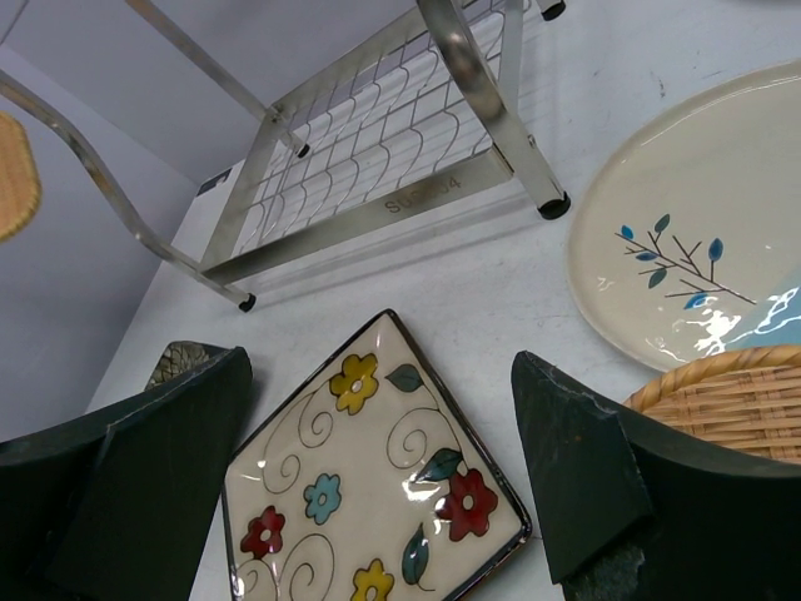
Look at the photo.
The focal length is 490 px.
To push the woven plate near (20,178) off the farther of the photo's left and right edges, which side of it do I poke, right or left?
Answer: Left.
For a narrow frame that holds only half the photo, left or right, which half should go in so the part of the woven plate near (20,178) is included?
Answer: Left.
